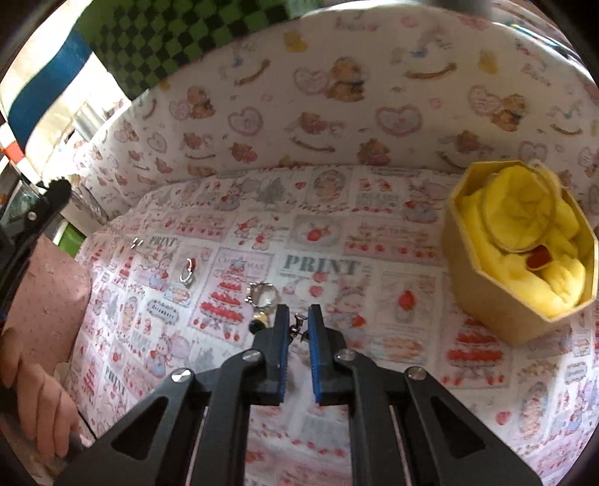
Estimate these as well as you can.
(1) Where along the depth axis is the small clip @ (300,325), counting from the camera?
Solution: 0.136 m
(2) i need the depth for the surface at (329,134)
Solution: 0.176 m
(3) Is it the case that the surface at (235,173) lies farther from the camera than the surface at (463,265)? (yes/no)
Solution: yes
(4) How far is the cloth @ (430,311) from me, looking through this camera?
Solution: 0.117 m
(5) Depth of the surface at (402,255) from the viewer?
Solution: 0.143 m
